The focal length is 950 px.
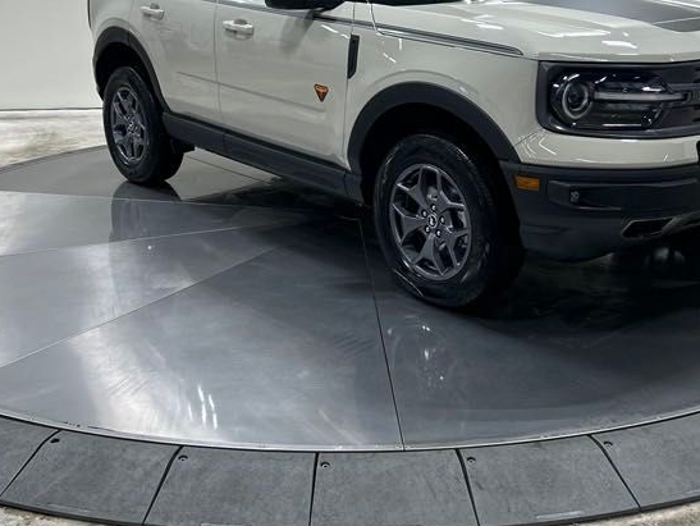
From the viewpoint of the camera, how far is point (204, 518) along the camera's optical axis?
2741mm

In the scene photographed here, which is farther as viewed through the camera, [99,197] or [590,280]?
[99,197]

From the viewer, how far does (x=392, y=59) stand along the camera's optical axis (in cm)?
380

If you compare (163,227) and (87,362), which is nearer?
(87,362)

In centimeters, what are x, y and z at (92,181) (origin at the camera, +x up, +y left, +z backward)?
(53, 166, -613)

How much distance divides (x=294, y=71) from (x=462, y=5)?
0.88 meters

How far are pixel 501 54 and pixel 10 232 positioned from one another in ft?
9.91

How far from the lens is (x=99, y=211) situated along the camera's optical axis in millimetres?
5462

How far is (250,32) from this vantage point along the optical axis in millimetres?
4523

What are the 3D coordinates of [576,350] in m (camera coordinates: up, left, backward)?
(-0.33, -0.86, -3.63)

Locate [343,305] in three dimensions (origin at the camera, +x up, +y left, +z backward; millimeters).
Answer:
(-177, 27, -4088)

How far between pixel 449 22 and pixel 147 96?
2.51 metres

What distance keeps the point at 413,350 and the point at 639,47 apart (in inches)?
54.5

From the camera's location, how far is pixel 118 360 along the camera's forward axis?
11.9 feet

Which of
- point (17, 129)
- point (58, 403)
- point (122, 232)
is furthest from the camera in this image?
point (17, 129)

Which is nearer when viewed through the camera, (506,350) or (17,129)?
(506,350)

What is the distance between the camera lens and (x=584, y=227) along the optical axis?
3362 millimetres

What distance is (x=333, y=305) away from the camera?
4092mm

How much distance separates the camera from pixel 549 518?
8.90 ft

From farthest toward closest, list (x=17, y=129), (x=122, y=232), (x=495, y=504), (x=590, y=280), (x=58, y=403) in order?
(x=17, y=129)
(x=122, y=232)
(x=590, y=280)
(x=58, y=403)
(x=495, y=504)

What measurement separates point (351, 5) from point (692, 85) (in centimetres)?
147

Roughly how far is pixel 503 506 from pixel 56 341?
1.94 metres

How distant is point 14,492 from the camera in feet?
9.47
